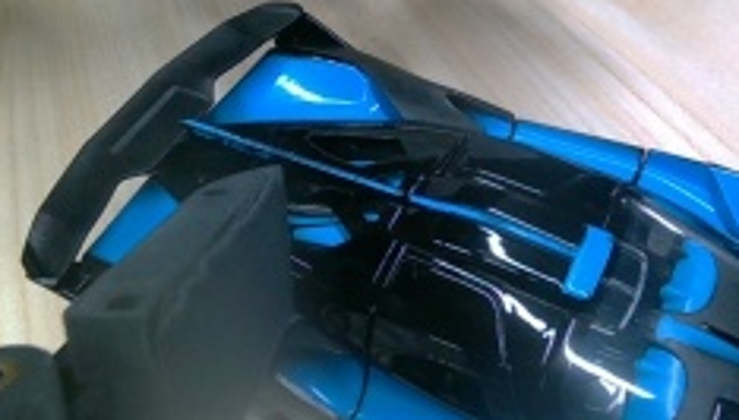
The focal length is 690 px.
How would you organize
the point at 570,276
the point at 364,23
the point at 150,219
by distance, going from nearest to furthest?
the point at 570,276
the point at 150,219
the point at 364,23

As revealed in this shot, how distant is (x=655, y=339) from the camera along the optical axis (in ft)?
0.301

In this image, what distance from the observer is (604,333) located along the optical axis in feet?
0.297

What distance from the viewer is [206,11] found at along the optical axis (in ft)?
0.667

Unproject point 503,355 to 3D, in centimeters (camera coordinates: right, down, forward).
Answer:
(1.8, 1.9, 9.2)

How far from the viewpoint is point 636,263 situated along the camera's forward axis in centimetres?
9.4

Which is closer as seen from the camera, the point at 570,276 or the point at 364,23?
the point at 570,276

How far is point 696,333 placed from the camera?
92mm

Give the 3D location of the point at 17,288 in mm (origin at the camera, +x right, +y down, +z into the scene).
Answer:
(-72, 16, 159)

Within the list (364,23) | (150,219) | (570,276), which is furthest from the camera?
(364,23)

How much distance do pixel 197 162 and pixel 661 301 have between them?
82 mm

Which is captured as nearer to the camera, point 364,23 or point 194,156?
point 194,156

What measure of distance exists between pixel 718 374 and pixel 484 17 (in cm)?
11.5

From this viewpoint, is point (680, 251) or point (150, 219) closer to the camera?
point (680, 251)

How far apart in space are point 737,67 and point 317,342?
4.52 inches

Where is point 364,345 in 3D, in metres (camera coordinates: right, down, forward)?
(0.000, 0.019, 0.100)

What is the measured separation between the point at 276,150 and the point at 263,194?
0.042m

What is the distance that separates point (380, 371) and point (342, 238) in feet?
0.068

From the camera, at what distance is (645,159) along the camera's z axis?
112mm

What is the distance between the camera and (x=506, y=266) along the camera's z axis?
9.4 centimetres

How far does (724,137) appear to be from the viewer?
13.7 centimetres

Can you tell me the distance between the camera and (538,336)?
0.298 ft

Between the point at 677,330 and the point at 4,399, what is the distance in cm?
7.8
